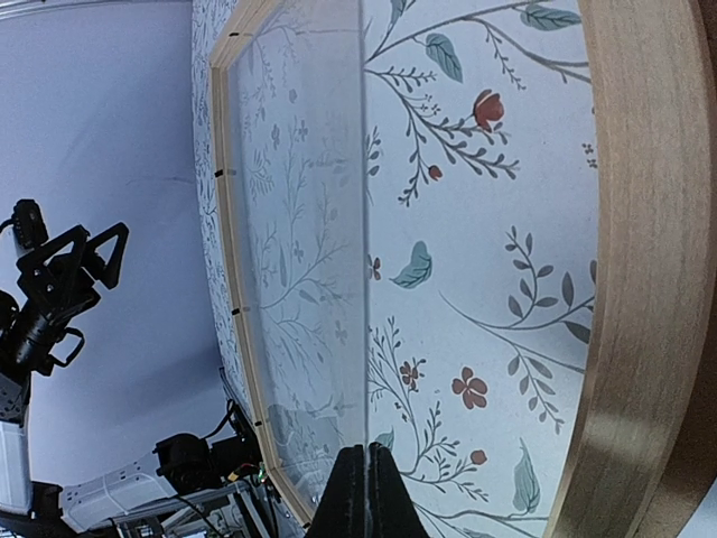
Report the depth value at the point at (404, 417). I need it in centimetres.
About 16.8 centimetres.

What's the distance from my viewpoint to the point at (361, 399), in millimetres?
Estimated at 202 millimetres.

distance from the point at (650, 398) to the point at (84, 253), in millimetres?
approx 506 millimetres

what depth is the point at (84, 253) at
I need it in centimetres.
I'd say 37.5 centimetres.

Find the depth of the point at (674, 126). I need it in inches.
About 2.3 inches from the camera.

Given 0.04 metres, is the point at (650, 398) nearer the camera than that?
no

